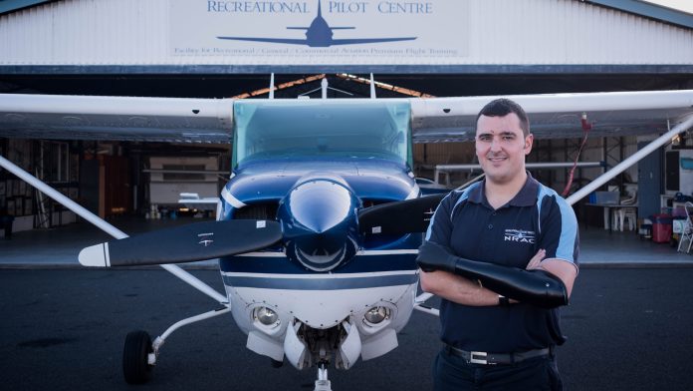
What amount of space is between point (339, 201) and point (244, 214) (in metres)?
0.68

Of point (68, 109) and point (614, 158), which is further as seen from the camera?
point (614, 158)

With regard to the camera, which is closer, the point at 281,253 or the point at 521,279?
the point at 521,279

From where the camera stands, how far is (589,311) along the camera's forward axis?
6.59 metres

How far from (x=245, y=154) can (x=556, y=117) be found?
8.25 ft

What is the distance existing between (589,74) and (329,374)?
922 centimetres

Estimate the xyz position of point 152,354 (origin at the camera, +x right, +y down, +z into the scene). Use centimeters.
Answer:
(-142, 117, 437)

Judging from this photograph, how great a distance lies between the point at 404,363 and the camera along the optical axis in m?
4.68

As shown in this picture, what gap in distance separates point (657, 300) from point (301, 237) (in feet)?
20.2

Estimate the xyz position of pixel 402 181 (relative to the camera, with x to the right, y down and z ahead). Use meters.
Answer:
(0.30, -0.08, 3.19)

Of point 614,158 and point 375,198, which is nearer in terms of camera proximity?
point 375,198

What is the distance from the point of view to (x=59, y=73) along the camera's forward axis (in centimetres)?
1091

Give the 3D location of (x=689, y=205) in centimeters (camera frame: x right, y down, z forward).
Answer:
(642, 20, 1113)

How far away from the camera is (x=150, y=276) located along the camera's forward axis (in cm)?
923

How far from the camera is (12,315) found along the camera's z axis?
652 cm

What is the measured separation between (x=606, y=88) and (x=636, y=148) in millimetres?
2029

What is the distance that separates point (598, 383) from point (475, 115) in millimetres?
2126

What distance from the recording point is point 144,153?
22516 mm

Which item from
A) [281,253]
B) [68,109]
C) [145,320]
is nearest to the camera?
[281,253]

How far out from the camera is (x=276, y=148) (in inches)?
144

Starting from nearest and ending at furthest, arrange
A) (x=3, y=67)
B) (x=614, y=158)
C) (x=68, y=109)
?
(x=68, y=109), (x=3, y=67), (x=614, y=158)

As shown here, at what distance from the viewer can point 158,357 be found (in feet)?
16.2

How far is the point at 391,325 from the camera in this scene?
3.10m
